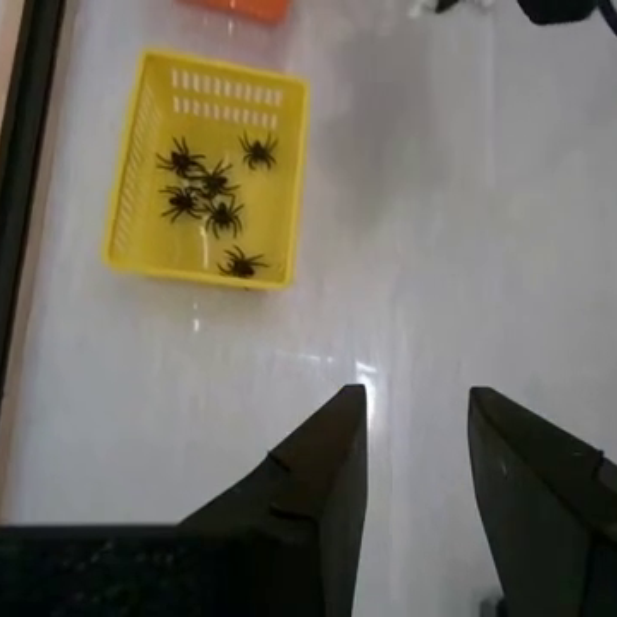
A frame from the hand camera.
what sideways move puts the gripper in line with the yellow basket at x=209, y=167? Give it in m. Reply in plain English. The horizontal offset in the image from the tool tip to the yellow basket at x=209, y=167 is 0.129 meters left.
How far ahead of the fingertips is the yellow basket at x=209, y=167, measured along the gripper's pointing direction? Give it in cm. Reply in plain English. Along the tool axis, the yellow basket at x=209, y=167 sits beyond the tool tip by 32.0 centimeters.
